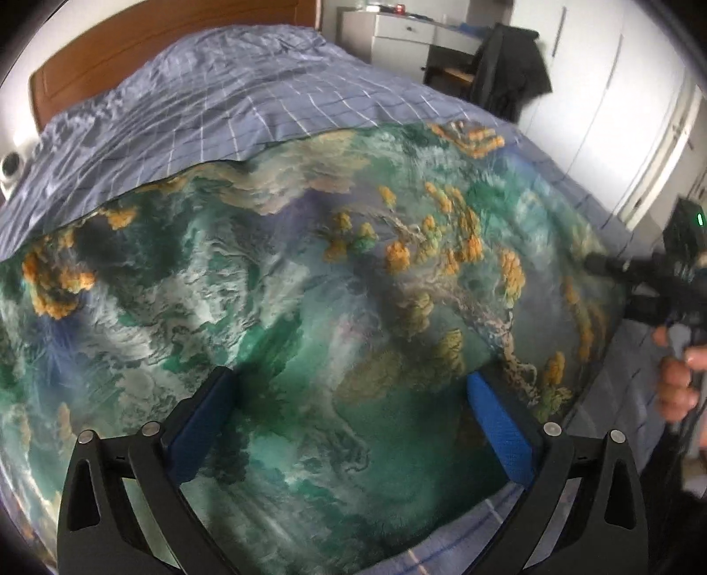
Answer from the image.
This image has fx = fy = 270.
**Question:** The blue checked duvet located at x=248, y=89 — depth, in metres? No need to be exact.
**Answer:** Approximately 0.47 m

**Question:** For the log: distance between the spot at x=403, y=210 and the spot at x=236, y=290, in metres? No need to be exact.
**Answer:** Approximately 0.11 m

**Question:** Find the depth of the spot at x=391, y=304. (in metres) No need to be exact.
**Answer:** Approximately 0.13 m

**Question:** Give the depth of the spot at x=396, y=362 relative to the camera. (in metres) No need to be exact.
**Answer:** Approximately 0.12 m

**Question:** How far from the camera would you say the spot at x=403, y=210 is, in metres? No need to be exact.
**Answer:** Approximately 0.17 m

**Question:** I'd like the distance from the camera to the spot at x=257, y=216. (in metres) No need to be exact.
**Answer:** Approximately 0.16 m

